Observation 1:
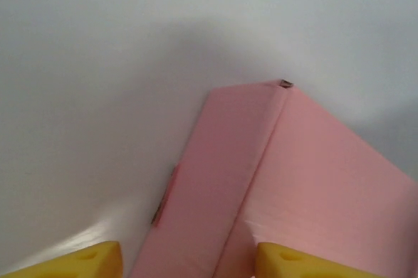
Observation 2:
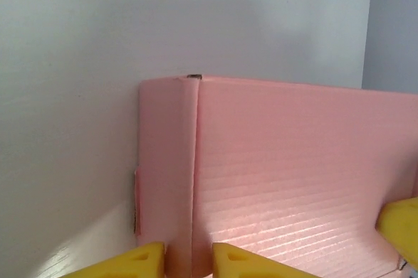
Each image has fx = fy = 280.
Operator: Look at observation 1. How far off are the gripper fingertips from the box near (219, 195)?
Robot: About 22 mm.
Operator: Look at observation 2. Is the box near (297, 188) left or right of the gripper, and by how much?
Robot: 44 mm right.
